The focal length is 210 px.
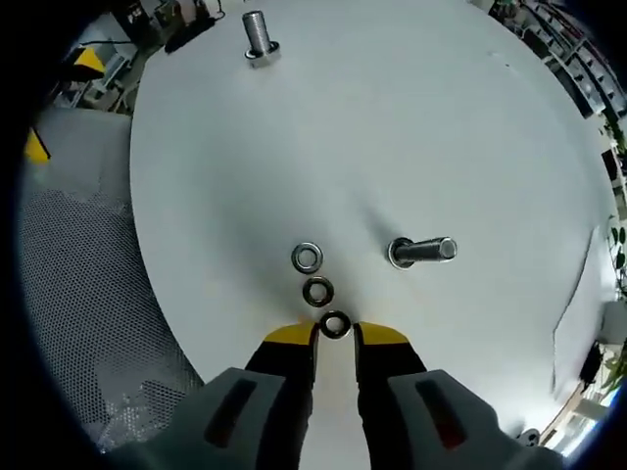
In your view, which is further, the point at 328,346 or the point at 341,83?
the point at 341,83

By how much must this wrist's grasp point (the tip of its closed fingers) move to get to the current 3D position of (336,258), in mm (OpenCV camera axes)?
(-6, -39, 1)

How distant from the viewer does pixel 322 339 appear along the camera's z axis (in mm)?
122

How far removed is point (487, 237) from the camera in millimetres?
128

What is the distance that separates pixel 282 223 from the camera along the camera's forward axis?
132 mm

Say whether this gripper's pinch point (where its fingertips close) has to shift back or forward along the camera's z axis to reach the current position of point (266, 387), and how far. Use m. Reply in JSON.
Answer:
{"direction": "back", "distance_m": 0.079}

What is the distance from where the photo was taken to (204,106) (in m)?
0.15

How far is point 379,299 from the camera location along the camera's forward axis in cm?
12.5

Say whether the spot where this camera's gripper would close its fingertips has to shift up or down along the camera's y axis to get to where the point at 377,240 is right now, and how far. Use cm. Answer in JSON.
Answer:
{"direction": "up", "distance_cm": 5.1}

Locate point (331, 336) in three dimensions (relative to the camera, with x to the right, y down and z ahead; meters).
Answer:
(0.002, 0.066, 0.121)

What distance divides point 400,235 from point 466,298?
7.3 cm

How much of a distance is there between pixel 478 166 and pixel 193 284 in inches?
9.74

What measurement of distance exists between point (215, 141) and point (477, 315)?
0.25 meters

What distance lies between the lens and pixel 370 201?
0.13m

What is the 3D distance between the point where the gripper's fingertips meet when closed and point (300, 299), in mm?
32

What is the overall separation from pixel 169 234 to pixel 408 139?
8.01 inches

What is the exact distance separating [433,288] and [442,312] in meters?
0.02

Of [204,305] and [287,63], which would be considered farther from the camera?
[287,63]

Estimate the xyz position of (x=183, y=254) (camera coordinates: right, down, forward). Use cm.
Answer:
(-11.1, 1.6, 13.0)

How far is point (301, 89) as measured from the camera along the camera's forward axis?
0.15 metres

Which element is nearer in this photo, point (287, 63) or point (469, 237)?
point (469, 237)

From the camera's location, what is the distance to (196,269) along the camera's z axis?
0.421 feet

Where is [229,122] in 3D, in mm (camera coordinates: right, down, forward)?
(-84, -94, 144)

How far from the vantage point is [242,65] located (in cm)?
15.7

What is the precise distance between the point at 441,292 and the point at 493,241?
0.06 metres
